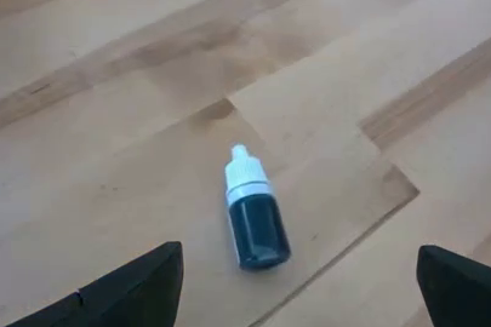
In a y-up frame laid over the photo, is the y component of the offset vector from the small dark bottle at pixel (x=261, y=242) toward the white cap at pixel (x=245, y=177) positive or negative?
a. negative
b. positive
b
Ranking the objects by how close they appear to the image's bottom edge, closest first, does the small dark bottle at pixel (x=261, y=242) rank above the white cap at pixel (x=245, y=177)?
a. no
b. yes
b
